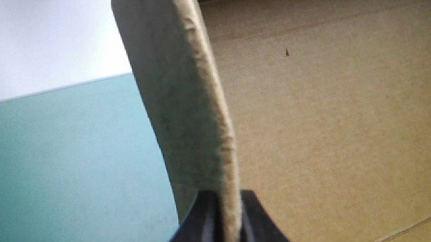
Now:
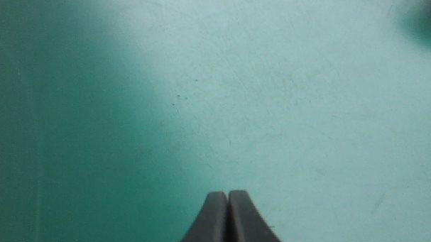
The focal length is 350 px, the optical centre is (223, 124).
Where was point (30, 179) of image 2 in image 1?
out of view
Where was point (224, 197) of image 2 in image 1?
on the gripper
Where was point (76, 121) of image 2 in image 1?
out of view
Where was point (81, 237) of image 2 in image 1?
out of view
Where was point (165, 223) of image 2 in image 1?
out of view
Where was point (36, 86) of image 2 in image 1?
out of view
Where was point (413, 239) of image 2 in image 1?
out of view
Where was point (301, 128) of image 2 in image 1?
out of view
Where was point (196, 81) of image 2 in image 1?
out of view
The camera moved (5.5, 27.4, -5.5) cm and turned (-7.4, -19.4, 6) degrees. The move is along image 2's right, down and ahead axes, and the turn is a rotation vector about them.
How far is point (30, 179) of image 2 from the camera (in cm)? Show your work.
Same point in image 1: out of view, so can't triangulate
Depth by eye: about 38.9 cm
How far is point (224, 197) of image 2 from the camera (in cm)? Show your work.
Same point in image 1: it moves with the camera, so can't triangulate
Depth by eye: about 11.0 cm
